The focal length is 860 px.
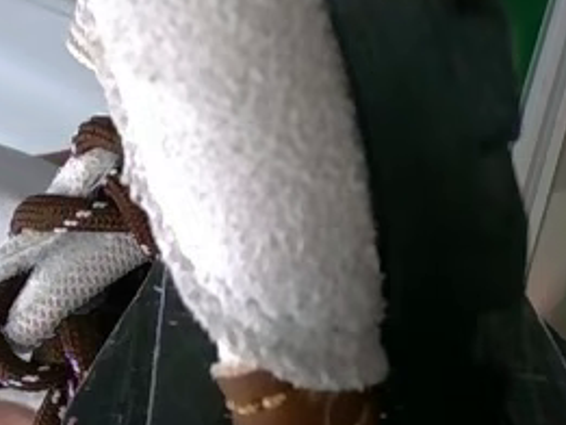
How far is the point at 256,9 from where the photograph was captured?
0.07 m

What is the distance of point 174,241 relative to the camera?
0.218 ft

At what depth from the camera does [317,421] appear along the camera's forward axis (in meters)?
0.06

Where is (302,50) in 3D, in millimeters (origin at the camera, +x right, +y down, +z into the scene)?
(2, -12, 66)

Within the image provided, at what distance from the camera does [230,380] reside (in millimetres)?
63

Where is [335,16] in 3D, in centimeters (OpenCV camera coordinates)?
(0.4, -1.5, 6.6)

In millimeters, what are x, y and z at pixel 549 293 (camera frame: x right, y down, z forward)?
(134, 41, 434)

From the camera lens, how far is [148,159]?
0.07m

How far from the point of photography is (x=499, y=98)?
0.07 metres

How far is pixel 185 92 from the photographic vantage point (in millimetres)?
68

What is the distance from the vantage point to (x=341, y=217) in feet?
0.22

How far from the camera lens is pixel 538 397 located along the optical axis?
72 millimetres
